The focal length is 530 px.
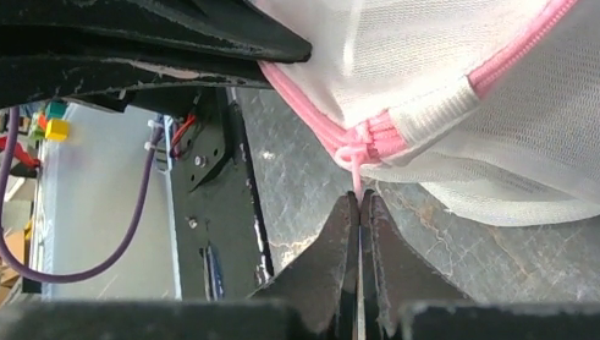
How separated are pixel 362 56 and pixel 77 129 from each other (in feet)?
2.488

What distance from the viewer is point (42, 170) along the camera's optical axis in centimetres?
96.2

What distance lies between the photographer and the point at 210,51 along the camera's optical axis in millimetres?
185

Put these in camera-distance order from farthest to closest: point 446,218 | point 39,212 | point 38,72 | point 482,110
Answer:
1. point 39,212
2. point 446,218
3. point 38,72
4. point 482,110

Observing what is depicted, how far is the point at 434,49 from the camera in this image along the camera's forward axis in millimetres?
150

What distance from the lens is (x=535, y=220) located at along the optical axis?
214 millimetres

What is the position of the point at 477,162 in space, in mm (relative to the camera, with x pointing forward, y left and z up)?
(167, -58, 3)

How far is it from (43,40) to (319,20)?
88 millimetres

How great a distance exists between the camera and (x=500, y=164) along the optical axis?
163 mm

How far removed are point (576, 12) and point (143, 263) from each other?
1.620ft

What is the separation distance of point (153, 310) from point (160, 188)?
533 millimetres

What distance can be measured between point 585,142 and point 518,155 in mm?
23

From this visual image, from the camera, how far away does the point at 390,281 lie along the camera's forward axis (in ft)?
0.276

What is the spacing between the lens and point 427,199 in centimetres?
28.1

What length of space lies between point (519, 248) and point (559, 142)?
86 mm

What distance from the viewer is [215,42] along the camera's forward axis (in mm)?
181

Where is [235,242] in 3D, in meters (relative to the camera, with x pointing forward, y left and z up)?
(0.422, 0.048, -0.056)

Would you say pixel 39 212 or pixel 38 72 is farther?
pixel 39 212

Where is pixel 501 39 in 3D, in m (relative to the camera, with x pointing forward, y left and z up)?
(0.136, -0.054, 0.035)

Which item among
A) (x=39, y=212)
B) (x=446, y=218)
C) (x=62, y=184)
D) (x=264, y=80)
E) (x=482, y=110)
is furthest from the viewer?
(x=39, y=212)

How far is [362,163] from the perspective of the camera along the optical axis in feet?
0.506

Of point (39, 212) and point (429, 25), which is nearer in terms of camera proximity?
point (429, 25)

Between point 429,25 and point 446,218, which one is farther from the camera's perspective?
point 446,218
